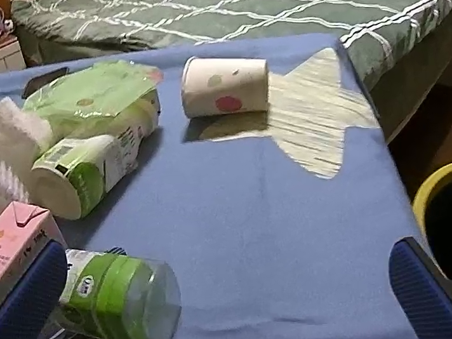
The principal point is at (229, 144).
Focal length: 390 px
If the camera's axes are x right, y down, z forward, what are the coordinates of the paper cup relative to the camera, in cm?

[-0.1, -3.9, 38.8]

